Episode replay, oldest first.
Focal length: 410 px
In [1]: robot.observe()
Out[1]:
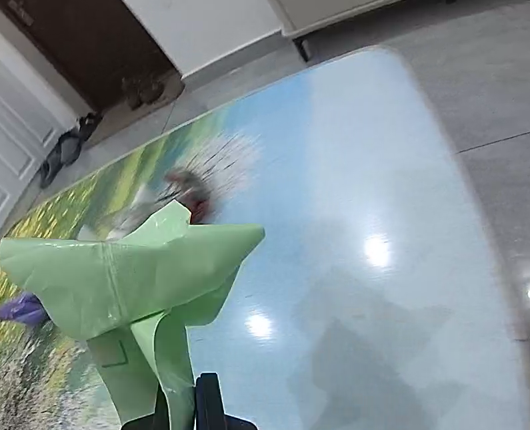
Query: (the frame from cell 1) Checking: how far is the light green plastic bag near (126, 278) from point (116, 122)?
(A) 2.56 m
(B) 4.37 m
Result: (A) 2.56 m
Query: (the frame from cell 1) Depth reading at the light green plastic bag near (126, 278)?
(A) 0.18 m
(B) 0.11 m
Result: (B) 0.11 m
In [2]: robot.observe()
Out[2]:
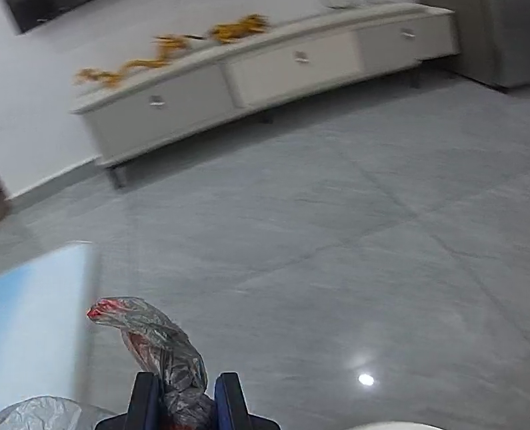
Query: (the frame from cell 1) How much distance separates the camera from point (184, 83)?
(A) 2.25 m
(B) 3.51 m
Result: (A) 2.25 m
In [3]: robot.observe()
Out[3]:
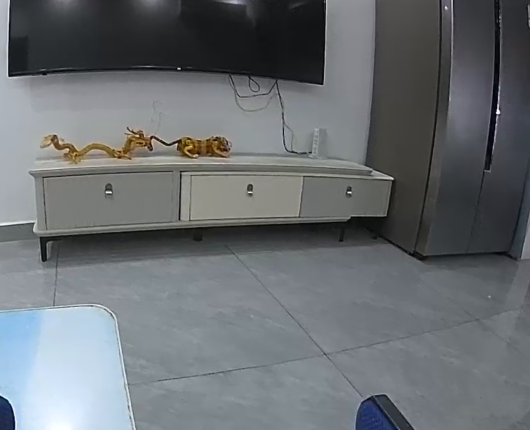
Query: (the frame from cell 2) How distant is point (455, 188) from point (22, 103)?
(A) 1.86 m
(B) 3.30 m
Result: (A) 1.86 m
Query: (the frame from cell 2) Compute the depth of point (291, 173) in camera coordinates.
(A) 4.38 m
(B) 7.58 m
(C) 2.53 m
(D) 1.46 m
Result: (D) 1.46 m
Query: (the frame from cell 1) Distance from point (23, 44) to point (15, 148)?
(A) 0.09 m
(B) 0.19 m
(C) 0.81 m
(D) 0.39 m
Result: (C) 0.81 m
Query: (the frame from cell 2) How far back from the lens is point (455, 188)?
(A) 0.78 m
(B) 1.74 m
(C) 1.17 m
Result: (C) 1.17 m
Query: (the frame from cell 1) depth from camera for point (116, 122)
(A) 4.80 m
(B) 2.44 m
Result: (B) 2.44 m
